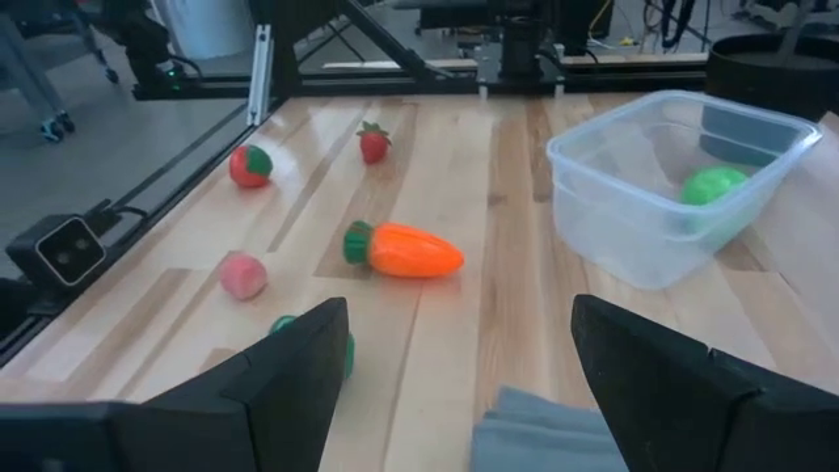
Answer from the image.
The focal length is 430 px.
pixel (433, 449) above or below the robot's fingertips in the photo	Below.
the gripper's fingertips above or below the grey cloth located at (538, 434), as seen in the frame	Above.
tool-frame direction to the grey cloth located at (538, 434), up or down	Down.
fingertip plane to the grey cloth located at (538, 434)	7.2 cm.
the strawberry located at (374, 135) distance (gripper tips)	39.0 cm.
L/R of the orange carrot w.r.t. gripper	Left.
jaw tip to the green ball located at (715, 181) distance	30.8 cm.
